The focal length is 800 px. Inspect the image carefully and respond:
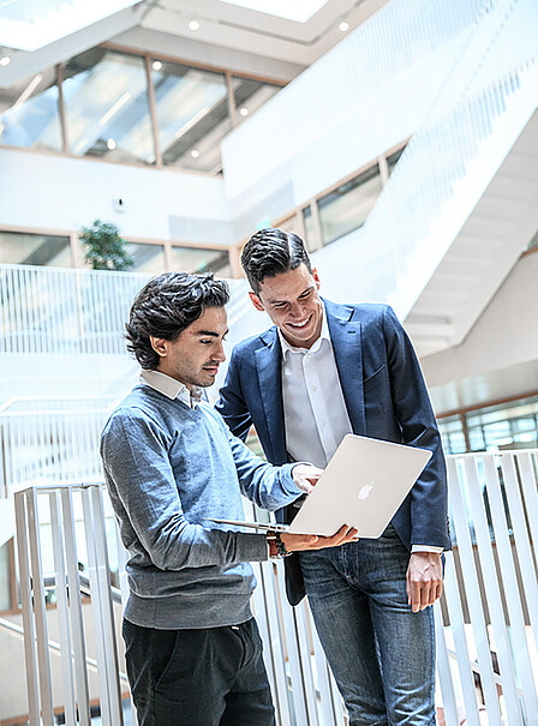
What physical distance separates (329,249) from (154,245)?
3604 mm

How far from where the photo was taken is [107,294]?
8633mm

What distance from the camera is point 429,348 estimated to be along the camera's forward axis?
27.0 feet

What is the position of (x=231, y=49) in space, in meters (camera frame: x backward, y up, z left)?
(-11.80, 4.61, 0.56)

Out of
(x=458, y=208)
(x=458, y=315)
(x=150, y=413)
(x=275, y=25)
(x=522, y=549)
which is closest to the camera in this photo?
(x=150, y=413)

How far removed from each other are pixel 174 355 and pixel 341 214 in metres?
8.59

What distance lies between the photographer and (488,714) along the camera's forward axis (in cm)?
255

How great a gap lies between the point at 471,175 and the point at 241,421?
5146mm

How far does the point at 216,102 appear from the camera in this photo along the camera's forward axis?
11750mm

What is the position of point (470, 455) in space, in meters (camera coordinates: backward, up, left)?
(-2.57, -0.30, -0.64)

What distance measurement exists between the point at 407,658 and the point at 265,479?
516mm

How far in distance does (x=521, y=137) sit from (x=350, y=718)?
17.6 ft

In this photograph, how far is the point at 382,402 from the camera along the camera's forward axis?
6.20 ft

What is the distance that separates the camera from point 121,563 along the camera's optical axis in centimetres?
226

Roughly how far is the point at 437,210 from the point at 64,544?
5.44 metres

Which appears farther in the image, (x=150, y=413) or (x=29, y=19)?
(x=29, y=19)

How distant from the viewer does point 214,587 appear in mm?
1605

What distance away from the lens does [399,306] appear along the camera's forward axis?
23.8 ft

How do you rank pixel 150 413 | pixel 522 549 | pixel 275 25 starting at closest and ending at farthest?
pixel 150 413, pixel 522 549, pixel 275 25

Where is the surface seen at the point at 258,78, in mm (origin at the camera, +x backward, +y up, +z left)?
(-12023, 4262, 153)

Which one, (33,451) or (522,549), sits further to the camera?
(33,451)

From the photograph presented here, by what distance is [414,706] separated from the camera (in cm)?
180

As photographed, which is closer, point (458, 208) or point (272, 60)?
point (458, 208)
